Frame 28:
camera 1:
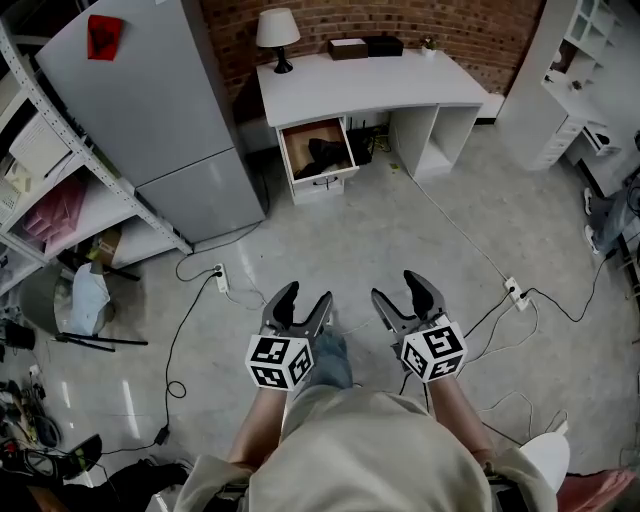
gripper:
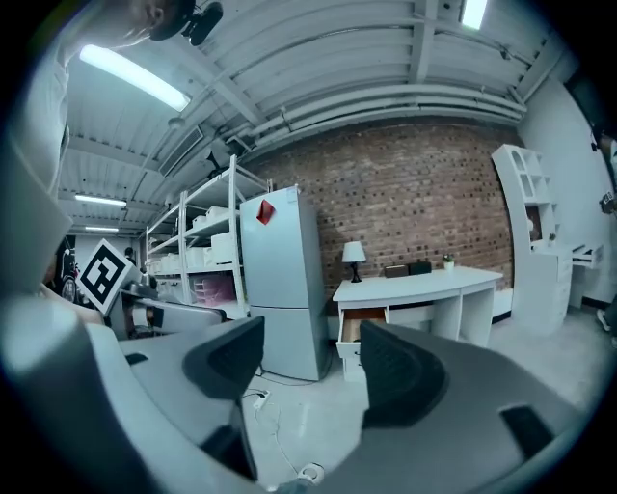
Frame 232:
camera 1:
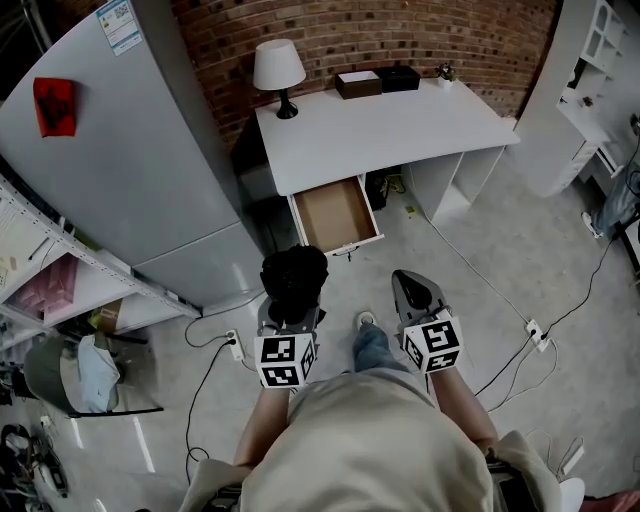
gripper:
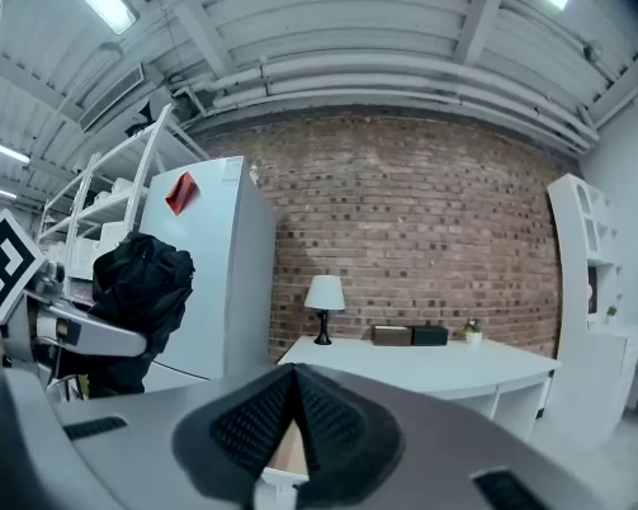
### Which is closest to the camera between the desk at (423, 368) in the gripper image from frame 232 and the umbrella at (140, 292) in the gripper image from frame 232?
I'd say the umbrella.

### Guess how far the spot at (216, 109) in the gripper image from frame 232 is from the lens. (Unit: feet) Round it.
I'd say 4 ft.

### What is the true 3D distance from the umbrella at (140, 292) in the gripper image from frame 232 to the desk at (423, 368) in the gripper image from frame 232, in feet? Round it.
Best guess: 3 ft.

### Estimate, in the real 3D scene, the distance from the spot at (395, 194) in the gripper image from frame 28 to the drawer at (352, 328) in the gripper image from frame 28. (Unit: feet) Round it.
approx 4 ft

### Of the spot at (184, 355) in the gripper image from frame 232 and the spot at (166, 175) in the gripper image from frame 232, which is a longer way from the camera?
The spot at (166, 175) in the gripper image from frame 232, it's more distant.

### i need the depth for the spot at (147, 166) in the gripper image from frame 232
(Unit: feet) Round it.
Depth: 2 ft.

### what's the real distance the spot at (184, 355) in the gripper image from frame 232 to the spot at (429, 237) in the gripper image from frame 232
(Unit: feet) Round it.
Around 5 ft.

